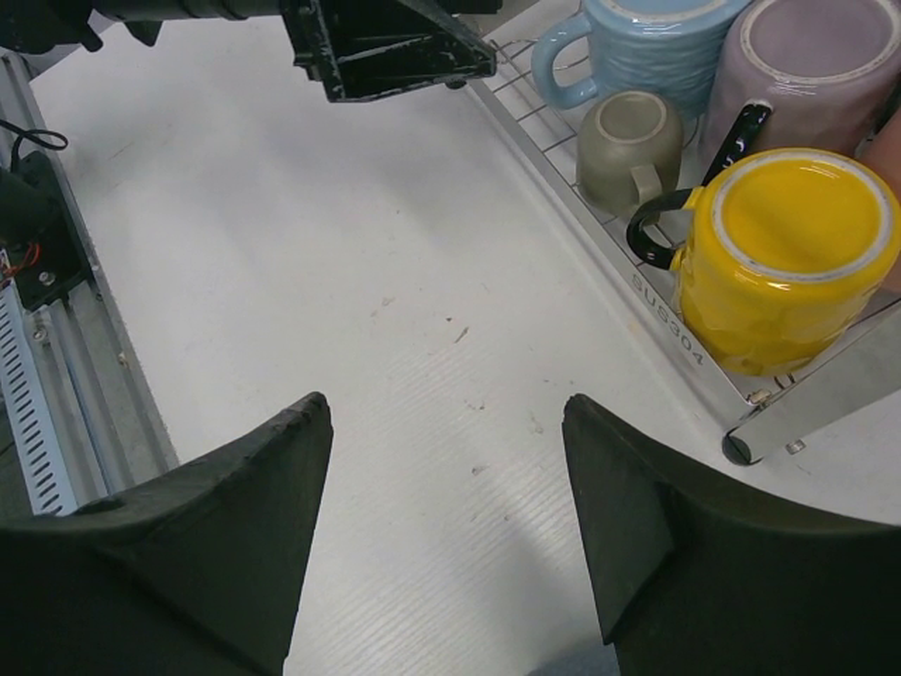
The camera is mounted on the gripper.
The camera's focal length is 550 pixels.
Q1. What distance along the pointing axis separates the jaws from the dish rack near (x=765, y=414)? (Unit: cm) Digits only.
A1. 6.1

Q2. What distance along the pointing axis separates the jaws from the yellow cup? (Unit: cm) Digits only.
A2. 9.8

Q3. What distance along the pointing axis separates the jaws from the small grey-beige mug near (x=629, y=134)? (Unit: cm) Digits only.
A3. 20.9

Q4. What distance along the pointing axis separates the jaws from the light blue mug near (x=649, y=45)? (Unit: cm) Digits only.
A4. 24.3

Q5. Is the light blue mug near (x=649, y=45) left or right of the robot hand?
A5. right

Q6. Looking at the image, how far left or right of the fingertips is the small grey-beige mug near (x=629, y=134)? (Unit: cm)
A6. right by 10.3

